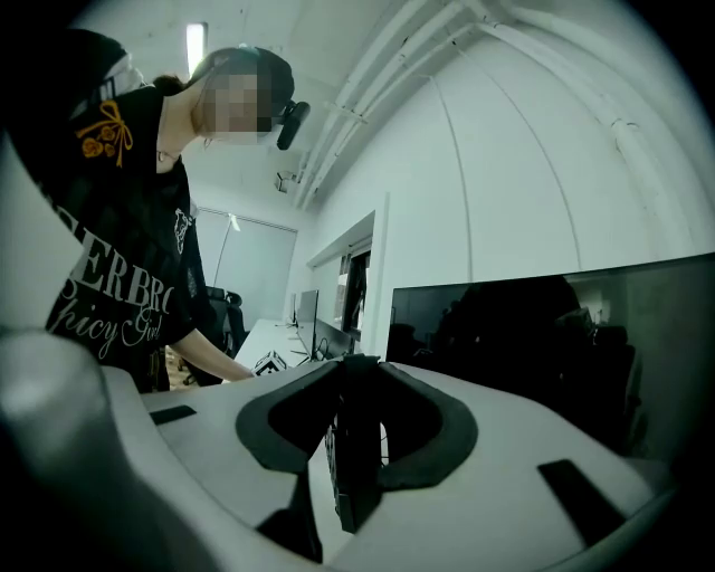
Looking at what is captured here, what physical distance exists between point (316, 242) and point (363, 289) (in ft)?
4.101

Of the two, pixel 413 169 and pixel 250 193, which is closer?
pixel 413 169

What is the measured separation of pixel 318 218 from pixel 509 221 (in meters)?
2.788

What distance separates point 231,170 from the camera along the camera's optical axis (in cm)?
244.2

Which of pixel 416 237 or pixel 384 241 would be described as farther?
pixel 384 241

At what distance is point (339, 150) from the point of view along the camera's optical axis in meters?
1.627

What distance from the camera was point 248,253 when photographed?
259.0cm

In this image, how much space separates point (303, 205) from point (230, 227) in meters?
1.351

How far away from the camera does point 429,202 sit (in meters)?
0.673

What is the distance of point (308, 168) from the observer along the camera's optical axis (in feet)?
6.426

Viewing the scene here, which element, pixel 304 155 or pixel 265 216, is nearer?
pixel 304 155

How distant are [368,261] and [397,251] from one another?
819mm

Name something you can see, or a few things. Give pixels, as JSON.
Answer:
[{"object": "keyboard", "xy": [348, 480]}]

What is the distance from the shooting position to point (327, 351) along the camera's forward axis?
105.4cm

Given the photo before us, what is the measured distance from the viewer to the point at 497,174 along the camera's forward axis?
41.0 centimetres

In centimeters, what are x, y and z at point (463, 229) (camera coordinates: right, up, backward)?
(36.5, 17.8, -51.8)

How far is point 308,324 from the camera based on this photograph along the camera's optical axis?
983 millimetres

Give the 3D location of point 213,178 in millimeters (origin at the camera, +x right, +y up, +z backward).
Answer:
(-2675, 1920, -2311)
